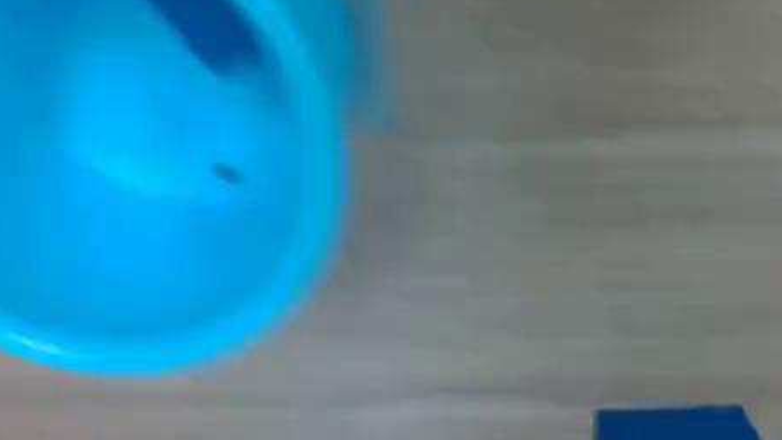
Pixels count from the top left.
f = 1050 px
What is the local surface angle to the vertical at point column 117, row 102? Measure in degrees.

82

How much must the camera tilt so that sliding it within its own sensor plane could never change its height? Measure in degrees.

26

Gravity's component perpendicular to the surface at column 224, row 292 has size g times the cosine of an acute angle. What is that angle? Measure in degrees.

87

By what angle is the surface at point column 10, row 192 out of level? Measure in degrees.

82

